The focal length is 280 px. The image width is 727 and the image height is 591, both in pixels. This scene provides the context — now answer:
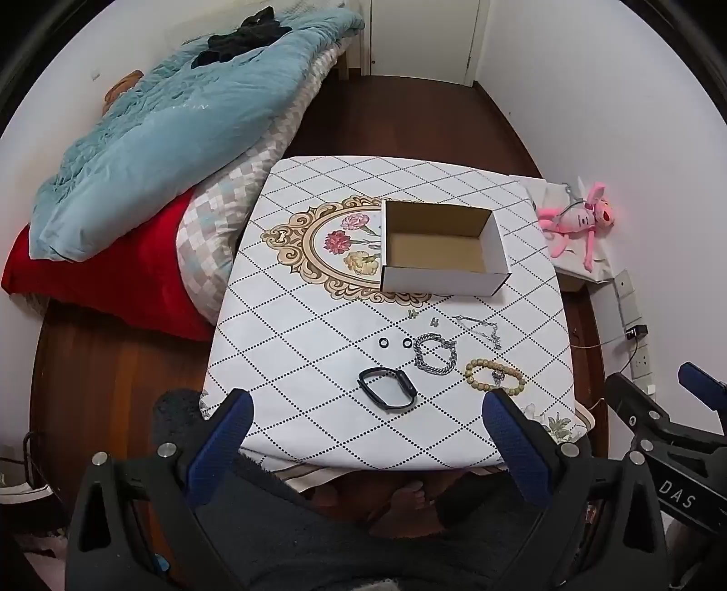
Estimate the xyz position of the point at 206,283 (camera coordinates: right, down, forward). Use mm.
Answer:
(-289, -46, 442)

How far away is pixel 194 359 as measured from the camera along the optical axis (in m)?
0.801

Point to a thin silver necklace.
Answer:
(480, 330)

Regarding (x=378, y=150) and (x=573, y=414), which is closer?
(x=573, y=414)

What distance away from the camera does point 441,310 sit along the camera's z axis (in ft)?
1.288

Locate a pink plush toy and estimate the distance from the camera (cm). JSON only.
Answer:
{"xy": [582, 218], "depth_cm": 69.7}

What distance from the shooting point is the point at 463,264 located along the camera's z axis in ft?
1.378

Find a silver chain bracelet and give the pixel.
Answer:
[432,355]

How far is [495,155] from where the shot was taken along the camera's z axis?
1.241 m

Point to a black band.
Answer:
(386,389)

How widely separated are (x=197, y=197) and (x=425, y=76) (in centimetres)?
221.2

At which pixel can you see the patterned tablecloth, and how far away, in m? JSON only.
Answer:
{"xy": [296, 355], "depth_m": 0.365}

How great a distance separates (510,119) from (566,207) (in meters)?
0.922

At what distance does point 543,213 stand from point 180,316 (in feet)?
3.634

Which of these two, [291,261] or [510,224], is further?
[510,224]

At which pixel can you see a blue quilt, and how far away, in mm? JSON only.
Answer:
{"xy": [159, 137], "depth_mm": 343}

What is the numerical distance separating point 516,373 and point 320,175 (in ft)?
1.627

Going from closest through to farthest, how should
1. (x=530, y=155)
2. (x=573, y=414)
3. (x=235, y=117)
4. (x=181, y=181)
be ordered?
1. (x=573, y=414)
2. (x=181, y=181)
3. (x=235, y=117)
4. (x=530, y=155)

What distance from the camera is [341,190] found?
1.604ft

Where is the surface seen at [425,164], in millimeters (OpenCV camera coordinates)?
(125, -307, 525)

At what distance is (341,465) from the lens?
12.33 inches

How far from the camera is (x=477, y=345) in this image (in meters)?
0.372

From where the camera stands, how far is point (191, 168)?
39.6cm
